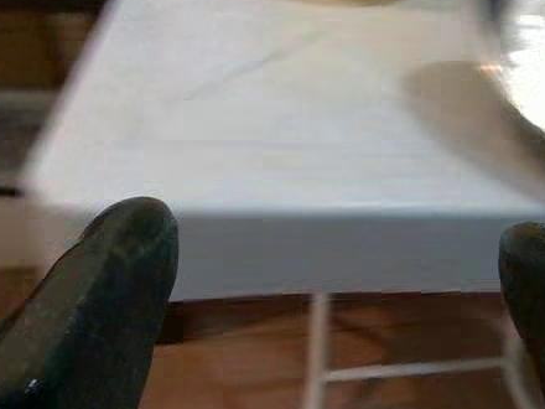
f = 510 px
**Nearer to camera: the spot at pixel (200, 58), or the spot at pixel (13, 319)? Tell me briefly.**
Closer: the spot at pixel (13, 319)

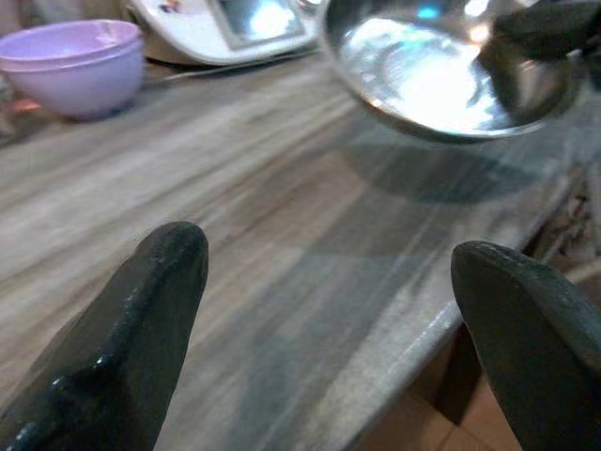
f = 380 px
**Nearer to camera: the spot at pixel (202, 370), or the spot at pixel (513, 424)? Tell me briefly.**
Closer: the spot at pixel (513, 424)

